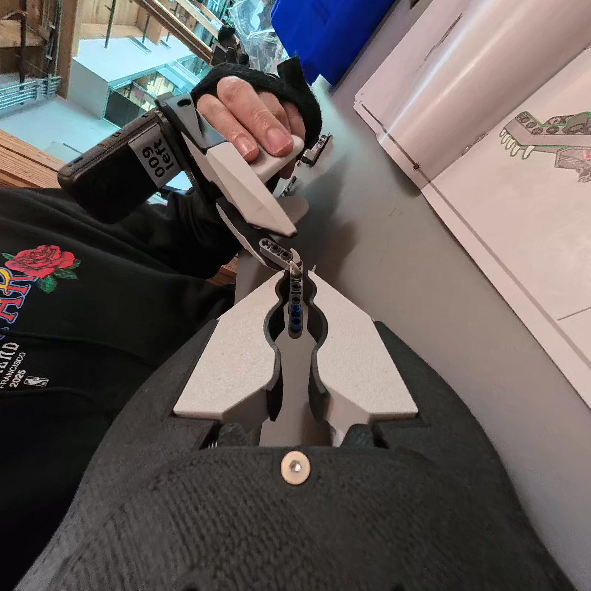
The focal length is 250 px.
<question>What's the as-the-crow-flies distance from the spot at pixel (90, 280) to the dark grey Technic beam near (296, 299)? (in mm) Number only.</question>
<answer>253</answer>
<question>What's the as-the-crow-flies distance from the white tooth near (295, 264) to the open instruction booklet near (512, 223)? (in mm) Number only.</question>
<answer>97</answer>
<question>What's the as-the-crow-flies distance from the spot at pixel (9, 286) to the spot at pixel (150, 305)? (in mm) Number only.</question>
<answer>114</answer>
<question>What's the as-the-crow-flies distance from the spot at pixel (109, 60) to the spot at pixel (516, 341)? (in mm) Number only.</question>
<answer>6170</answer>
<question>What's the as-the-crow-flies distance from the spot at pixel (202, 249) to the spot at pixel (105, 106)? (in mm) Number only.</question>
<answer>5318</answer>
